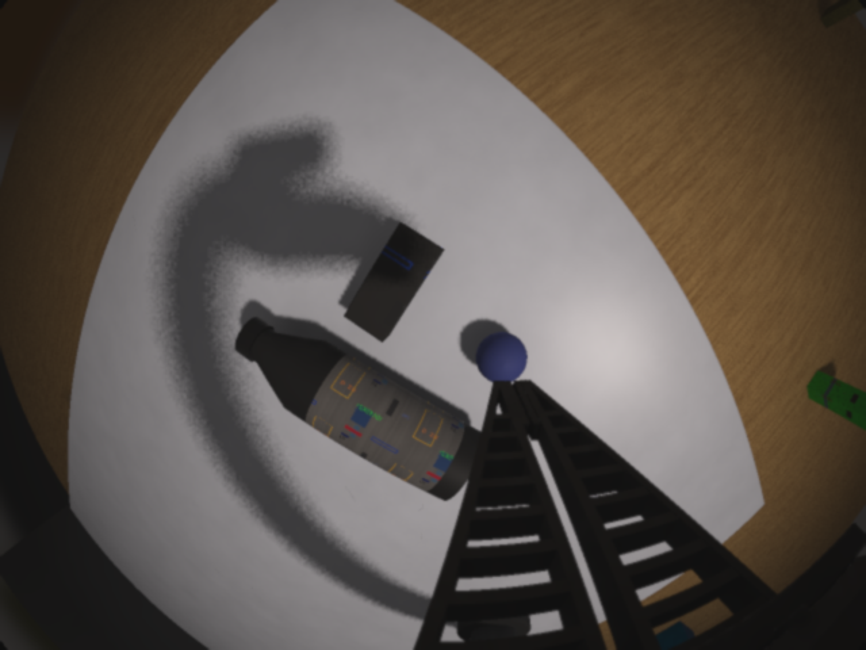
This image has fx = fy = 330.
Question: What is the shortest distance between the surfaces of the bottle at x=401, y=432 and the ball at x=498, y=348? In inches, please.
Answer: 1.3 in

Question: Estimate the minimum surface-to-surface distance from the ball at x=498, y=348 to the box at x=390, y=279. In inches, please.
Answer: 2.0 in

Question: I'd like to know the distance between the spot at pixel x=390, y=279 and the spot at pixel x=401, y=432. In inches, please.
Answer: 3.6 in

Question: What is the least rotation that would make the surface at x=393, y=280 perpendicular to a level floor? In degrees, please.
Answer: 90 degrees

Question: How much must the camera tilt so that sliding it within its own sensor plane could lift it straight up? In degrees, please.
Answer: 77 degrees

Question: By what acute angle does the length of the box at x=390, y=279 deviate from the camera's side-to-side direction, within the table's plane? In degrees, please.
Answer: 57 degrees

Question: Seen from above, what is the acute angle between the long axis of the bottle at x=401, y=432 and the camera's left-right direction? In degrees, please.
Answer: 30 degrees

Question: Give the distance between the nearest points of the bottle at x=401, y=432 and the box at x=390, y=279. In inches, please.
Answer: 0.8 in

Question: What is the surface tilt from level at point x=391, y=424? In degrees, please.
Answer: 35 degrees

